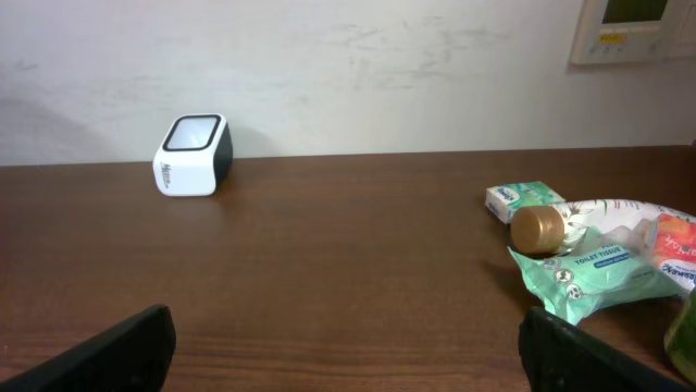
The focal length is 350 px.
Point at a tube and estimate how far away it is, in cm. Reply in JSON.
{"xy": [549, 227], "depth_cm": 33.6}
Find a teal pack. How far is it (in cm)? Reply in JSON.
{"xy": [593, 281], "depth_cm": 27.7}
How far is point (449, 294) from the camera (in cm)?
32.8
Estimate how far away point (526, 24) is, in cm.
52.2
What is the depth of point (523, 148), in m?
0.615
